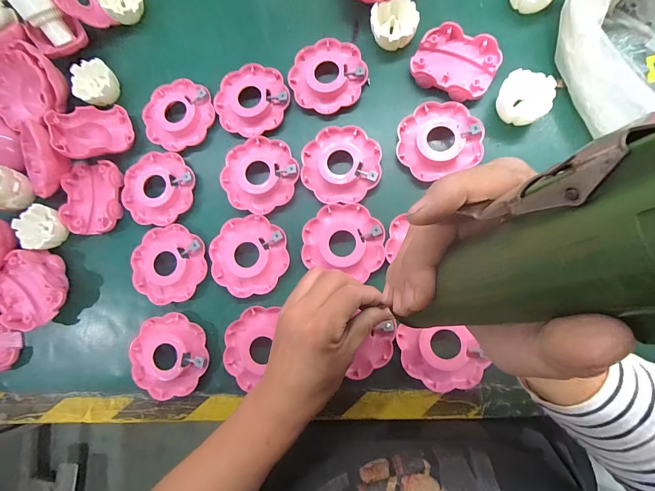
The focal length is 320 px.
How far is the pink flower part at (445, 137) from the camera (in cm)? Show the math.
Edges: (395, 148), (484, 148)
Physical size ≈ 9.3 cm
Apparent size = 484 - 395 = 89 px
Distance from the camera = focal length · physical size / apparent size = 320 · 9.3 / 89 = 33.4 cm
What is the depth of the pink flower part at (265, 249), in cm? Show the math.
Edges: (248, 215), (248, 297)
Physical size ≈ 8.8 cm
Apparent size = 297 - 215 = 82 px
Distance from the camera = focal length · physical size / apparent size = 320 · 8.8 / 82 = 34.3 cm
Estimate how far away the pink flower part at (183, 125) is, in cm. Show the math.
Edges: (178, 78), (178, 152)
Physical size ≈ 8.8 cm
Apparent size = 152 - 78 = 74 px
Distance from the camera = focal length · physical size / apparent size = 320 · 8.8 / 74 = 38.1 cm
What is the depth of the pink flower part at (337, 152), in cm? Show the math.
Edges: (301, 169), (381, 169)
Physical size ≈ 8.6 cm
Apparent size = 381 - 301 = 80 px
Distance from the camera = focal length · physical size / apparent size = 320 · 8.6 / 80 = 34.4 cm
